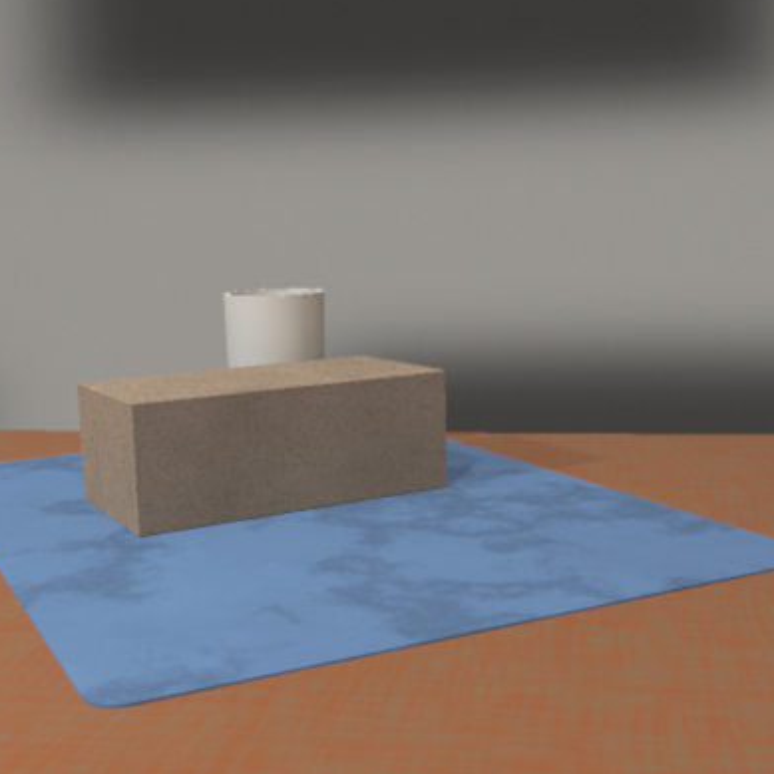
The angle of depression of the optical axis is 8 degrees.
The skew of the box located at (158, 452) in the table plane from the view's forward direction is 60 degrees.
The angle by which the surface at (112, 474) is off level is 90 degrees.
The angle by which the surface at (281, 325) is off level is 89 degrees.
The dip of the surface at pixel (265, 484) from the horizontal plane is 90 degrees.
